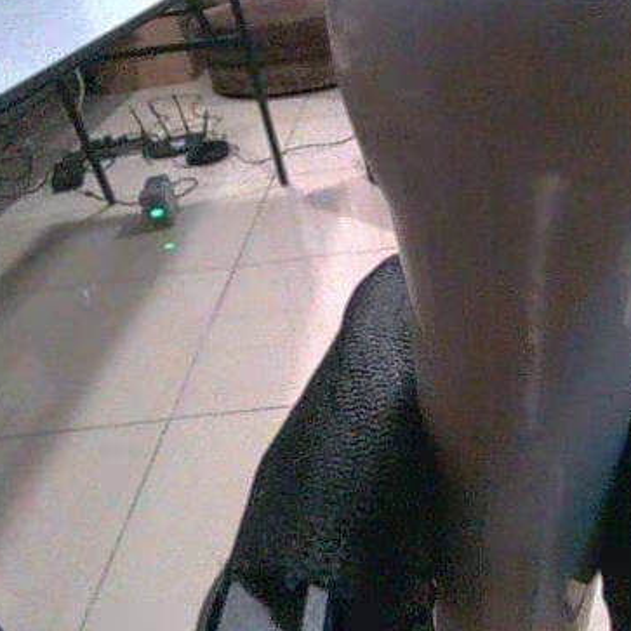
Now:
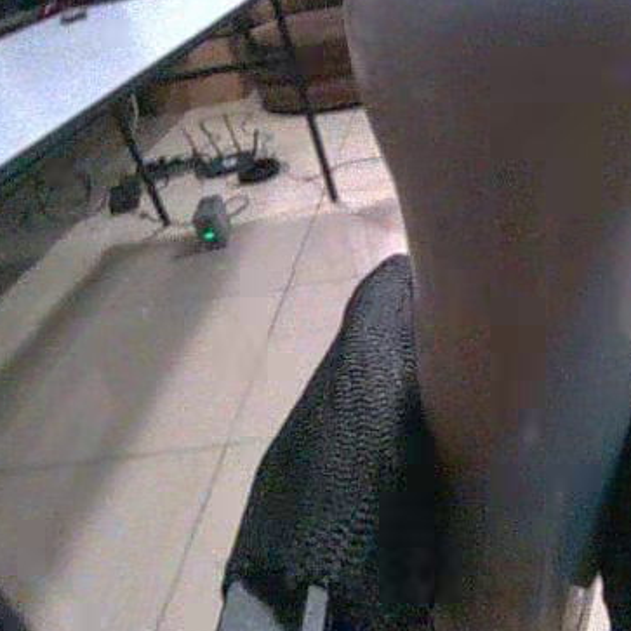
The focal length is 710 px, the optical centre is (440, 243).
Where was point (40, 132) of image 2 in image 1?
out of view
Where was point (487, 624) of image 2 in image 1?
on the gripper
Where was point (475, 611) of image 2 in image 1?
on the gripper
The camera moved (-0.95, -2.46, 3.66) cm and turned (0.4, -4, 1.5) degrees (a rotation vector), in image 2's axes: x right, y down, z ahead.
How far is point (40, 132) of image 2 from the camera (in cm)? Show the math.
In image 1: out of view, so can't triangulate
Depth ≈ 82.9 cm
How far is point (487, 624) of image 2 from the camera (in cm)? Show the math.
In image 1: it moves with the camera, so can't triangulate
Depth ≈ 7.3 cm
